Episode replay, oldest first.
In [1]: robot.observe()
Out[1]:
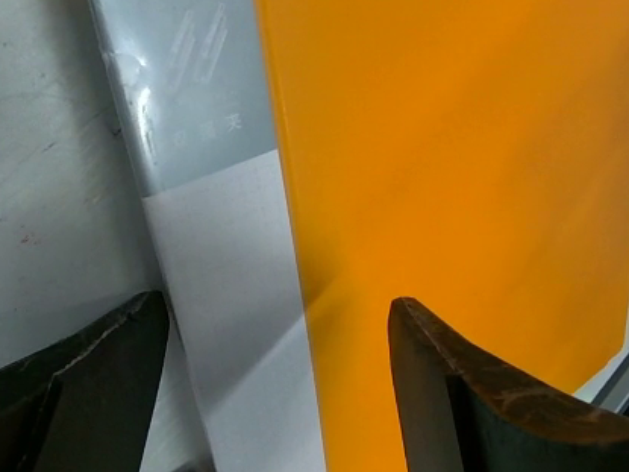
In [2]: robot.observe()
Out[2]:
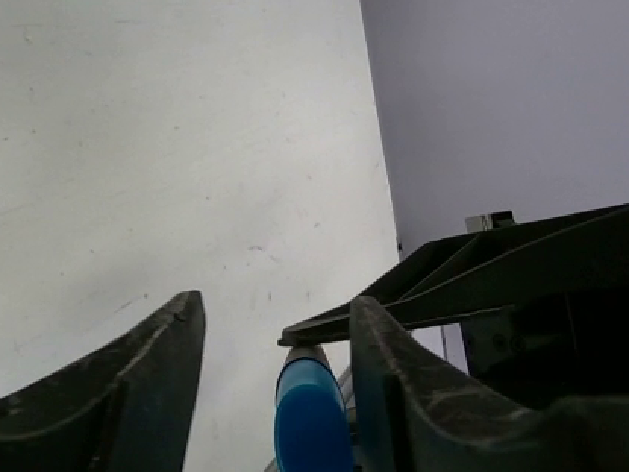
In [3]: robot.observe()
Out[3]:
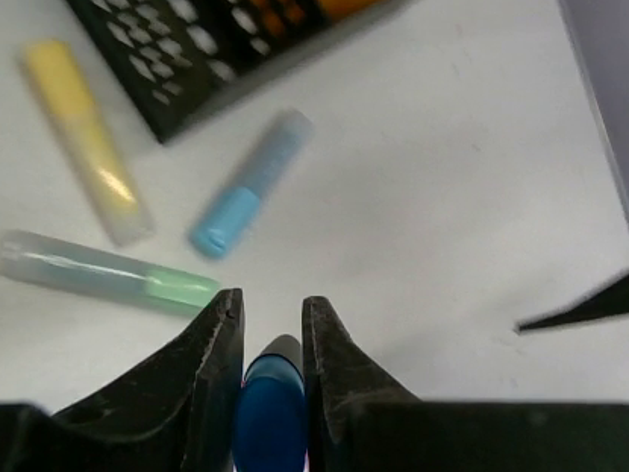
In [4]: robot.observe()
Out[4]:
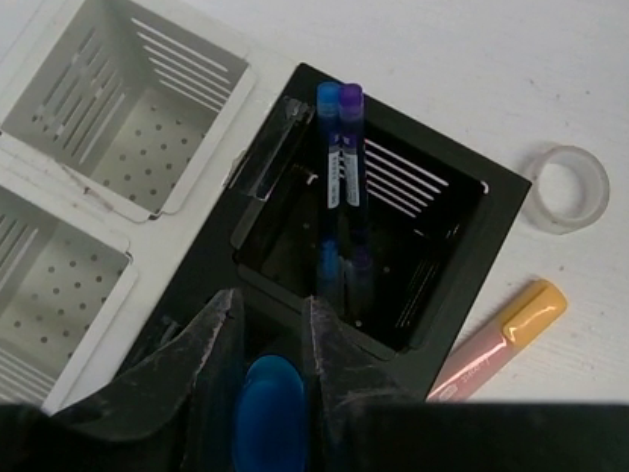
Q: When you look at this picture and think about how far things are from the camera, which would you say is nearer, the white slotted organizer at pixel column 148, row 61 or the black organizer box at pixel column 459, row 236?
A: black organizer box
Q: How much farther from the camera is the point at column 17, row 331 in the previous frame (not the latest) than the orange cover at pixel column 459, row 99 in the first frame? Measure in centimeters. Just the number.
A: 11.1
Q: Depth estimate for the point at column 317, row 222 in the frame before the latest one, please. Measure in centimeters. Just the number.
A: 40.7
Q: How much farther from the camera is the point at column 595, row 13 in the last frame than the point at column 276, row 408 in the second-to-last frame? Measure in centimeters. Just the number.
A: 30.4
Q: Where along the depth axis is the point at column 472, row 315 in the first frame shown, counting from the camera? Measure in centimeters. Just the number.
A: 22.7
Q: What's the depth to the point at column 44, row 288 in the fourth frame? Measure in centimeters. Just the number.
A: 32.9
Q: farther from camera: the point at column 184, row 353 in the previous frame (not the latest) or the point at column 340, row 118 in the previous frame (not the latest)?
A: point at column 340, row 118 in the previous frame (not the latest)
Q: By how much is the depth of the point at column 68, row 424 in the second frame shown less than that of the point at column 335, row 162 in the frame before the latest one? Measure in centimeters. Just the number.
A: 35.4
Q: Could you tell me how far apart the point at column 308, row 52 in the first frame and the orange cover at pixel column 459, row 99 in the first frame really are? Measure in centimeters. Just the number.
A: 6.3
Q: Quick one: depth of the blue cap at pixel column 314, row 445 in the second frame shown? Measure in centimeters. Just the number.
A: 12.8
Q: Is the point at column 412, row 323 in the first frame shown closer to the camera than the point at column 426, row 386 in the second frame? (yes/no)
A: no
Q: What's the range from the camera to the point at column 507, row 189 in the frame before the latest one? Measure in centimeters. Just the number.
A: 51.7
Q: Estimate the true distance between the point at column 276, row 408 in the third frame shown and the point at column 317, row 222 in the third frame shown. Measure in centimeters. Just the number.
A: 31.0
